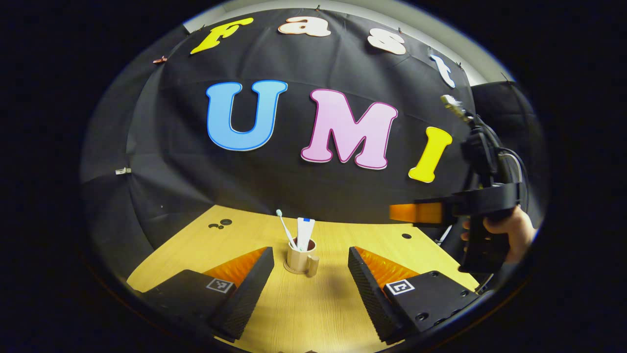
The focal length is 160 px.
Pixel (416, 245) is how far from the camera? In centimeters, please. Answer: I'd estimate 54.0 centimeters.
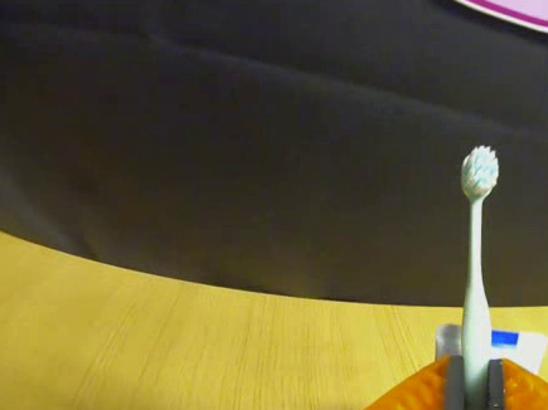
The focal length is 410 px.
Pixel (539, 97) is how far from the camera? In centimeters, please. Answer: I'd estimate 26.1 centimeters.
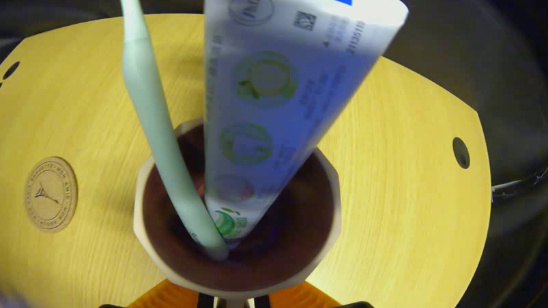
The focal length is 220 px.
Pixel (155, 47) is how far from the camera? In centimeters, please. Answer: I'd estimate 21.7 centimeters.
